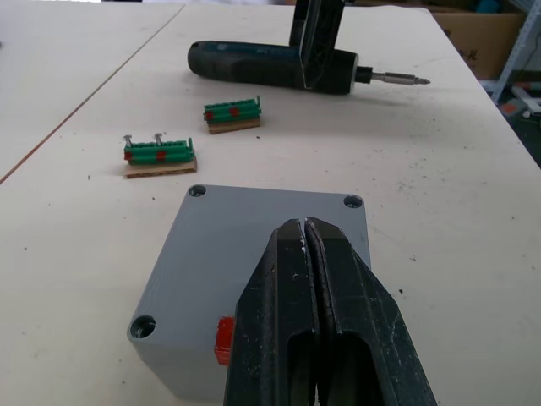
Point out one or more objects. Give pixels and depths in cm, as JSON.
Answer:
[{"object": "lid", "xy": [226, 247], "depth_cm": 12.5}]

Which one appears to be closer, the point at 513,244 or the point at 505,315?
the point at 505,315

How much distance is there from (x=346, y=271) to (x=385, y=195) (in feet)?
0.556

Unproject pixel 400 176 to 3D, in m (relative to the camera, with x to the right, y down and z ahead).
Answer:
(0.094, -0.018, 0.239)

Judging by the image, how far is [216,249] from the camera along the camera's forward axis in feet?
0.407

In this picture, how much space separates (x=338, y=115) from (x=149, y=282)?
23.8cm

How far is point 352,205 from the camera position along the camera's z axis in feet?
0.458

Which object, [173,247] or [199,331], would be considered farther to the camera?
[173,247]

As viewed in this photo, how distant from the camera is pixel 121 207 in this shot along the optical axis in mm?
219

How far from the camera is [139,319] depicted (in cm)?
10.6

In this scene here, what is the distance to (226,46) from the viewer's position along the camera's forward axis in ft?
1.119

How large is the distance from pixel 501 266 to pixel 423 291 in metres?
0.052

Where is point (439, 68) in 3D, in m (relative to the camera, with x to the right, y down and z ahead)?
(0.196, -0.154, 0.378)

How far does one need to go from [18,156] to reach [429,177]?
317 millimetres

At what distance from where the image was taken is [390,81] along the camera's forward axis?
1.047ft

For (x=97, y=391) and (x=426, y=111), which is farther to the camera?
(x=426, y=111)

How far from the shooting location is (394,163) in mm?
249

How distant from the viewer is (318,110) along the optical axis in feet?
1.007
